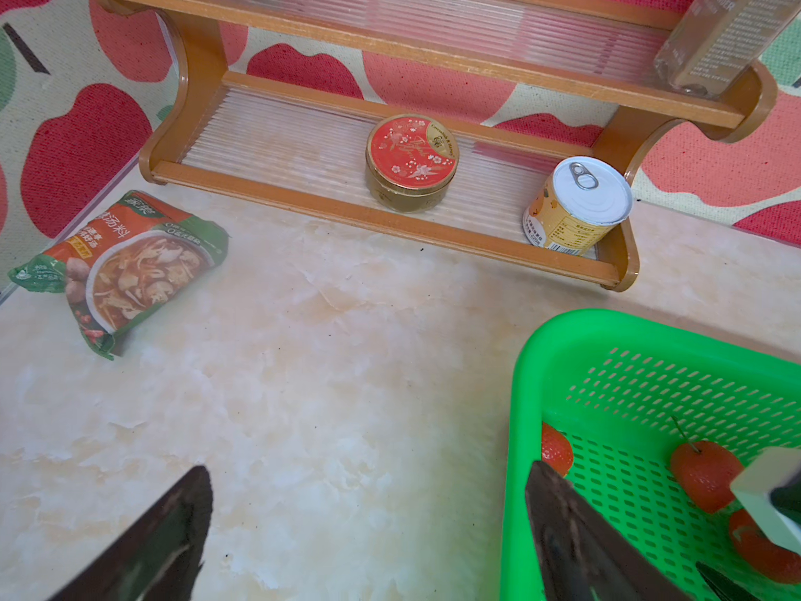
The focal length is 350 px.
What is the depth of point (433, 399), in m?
0.29
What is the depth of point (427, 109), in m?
0.46
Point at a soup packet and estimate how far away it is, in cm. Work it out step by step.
Position in the image: (145, 249)
Opposite edges: (88, 222), (161, 305)
Apparent size = sqrt((161 - 88)^2 + (305 - 222)^2) = 111 px
Real size ≈ 9.1 cm
Depth = focal length * real size / apparent size = 350 * 9.1 / 111 = 28.7 cm
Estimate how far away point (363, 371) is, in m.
0.29
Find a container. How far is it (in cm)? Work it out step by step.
Position in the image: (413, 155)
Opposite edges: (367, 163), (458, 163)
Apparent size = 458 - 367 = 91 px
Real size ≈ 9.4 cm
Depth = focal length * real size / apparent size = 350 * 9.4 / 91 = 36.2 cm
